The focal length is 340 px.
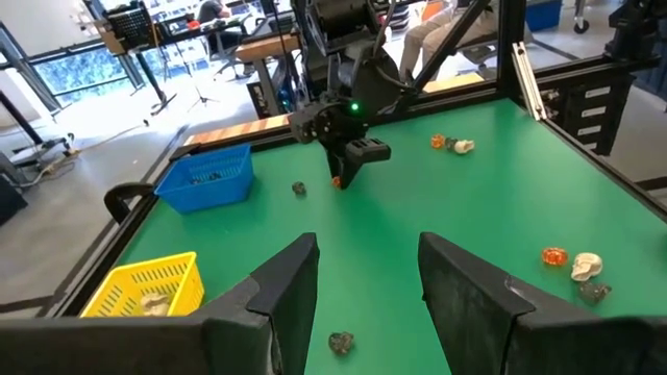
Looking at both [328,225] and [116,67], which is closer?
[328,225]

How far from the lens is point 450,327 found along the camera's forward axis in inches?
3.24

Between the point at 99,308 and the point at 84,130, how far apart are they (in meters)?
4.290

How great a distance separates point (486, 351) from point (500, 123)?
0.614m

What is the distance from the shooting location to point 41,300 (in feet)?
5.669

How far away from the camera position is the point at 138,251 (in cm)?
53.6

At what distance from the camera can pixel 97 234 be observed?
2101mm

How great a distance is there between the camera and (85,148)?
11.388 ft

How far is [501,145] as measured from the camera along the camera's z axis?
0.544m

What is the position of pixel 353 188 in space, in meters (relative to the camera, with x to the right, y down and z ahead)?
(0.027, -0.004, 0.545)

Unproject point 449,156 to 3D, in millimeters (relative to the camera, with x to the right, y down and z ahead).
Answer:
(184, -55, 551)

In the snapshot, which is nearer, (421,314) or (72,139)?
(421,314)

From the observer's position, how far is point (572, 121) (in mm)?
685

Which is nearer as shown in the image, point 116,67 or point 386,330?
point 386,330

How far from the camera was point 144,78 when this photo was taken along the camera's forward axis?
12.879 feet

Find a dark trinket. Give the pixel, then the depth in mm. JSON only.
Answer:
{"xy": [341, 342], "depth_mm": 326}

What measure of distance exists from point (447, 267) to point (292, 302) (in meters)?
0.038

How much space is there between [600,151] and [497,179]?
42.5cm
